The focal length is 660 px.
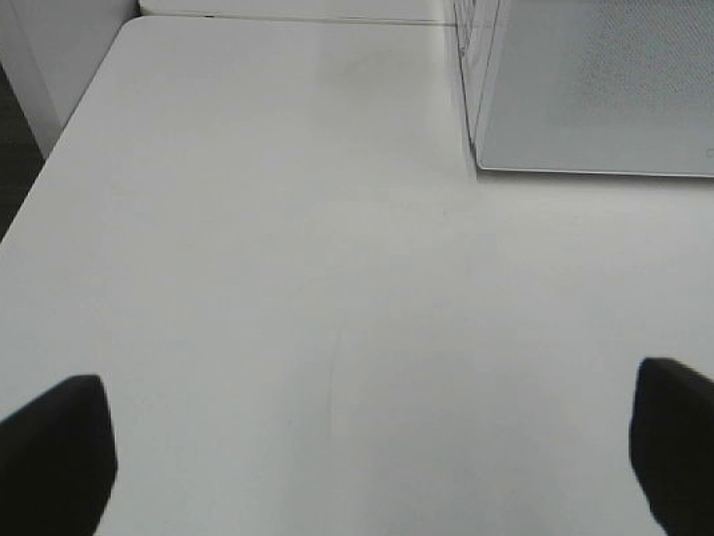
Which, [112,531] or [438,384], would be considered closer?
[112,531]

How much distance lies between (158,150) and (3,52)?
0.449ft

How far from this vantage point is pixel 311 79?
62.1cm

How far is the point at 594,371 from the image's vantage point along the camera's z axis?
16.59 inches

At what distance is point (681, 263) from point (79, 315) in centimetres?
42.3

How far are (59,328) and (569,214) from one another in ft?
1.23

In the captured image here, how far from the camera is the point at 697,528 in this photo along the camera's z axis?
0.10m

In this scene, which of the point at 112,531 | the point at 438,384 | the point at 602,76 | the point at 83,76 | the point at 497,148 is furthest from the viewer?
the point at 83,76

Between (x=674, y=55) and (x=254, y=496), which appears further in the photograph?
(x=674, y=55)

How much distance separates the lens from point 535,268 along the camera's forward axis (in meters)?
0.47

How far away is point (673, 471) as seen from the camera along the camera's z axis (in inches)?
4.27

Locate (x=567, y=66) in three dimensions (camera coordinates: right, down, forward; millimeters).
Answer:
(144, -138, 443)

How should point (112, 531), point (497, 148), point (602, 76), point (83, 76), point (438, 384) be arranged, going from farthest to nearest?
point (83, 76)
point (497, 148)
point (602, 76)
point (438, 384)
point (112, 531)

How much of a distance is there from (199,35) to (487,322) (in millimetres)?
432

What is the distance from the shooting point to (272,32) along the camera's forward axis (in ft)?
2.20

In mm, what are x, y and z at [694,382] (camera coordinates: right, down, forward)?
(54, 18, 107)

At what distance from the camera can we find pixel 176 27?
26.70 inches

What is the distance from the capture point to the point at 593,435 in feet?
1.29

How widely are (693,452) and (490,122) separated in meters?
0.41

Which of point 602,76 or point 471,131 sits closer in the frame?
point 602,76

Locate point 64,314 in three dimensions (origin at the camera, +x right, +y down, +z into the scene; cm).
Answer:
(-19.5, 3.0, 44.7)

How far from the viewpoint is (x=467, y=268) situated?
0.47 metres

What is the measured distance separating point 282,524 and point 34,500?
11.15 inches
